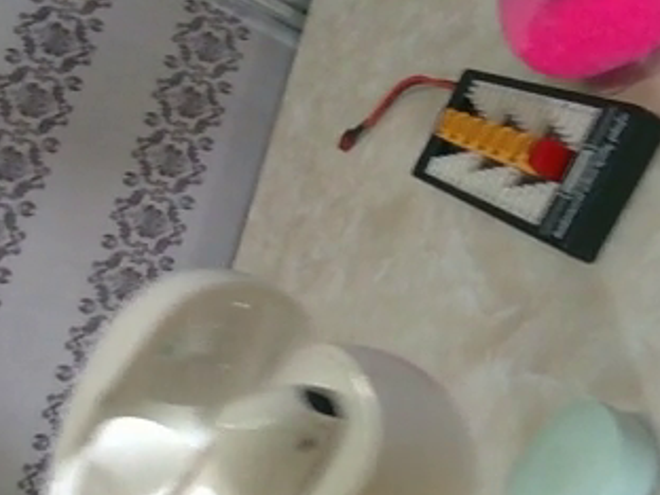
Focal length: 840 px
The front-to-back separation from the surface at x=271, y=292 back to the surface at x=578, y=240 is 26.8 cm.
In the real scene, the surface at x=578, y=240 and the surface at x=11, y=223 are separated by 47.8 cm, point to point.
The range offset of the surface at x=119, y=278 beyond the surface at x=472, y=216 is 25.9 cm.
Between the surface at x=11, y=223 and the surface at x=79, y=453, the more distant from the lens is the surface at x=11, y=223.
The distance from the camera to the surface at x=343, y=367 is 9.6 cm.
